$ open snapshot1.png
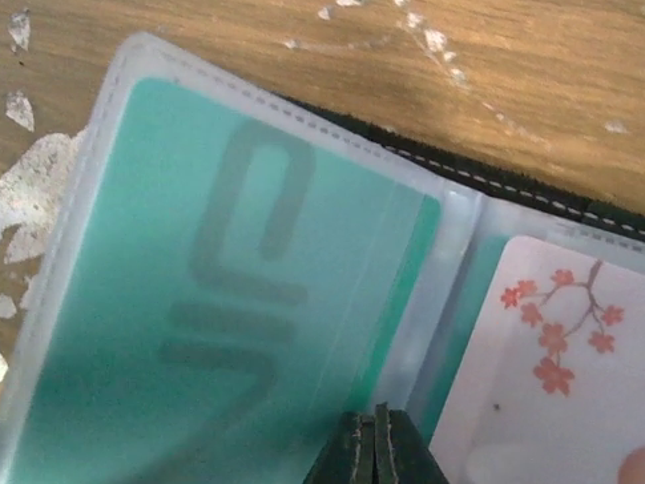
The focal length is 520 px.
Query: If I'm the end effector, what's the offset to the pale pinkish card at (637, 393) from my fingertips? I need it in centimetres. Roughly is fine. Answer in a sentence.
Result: Your fingertips get to the pale pinkish card at (637, 393) if you move the hand 4 cm to the right, 2 cm up and 1 cm back.
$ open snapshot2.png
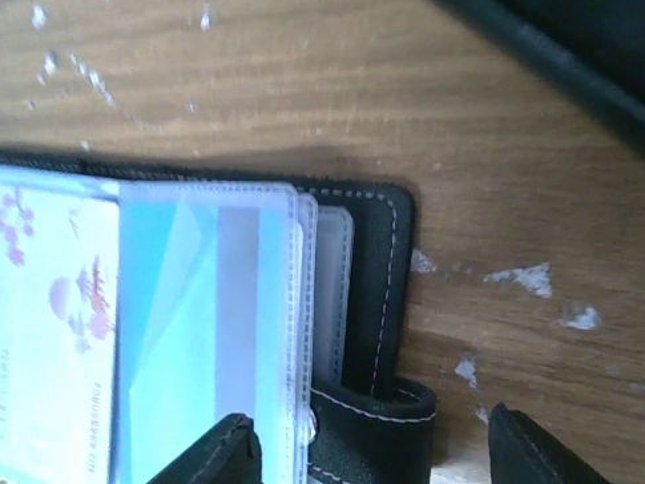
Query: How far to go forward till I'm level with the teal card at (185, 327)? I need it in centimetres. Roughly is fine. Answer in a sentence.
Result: Measured along the approach axis, the fingertips are short of the teal card at (185, 327) by 3 cm.
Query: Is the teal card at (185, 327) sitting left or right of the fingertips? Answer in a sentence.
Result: To grasp the teal card at (185, 327), the jaws have to slide left.
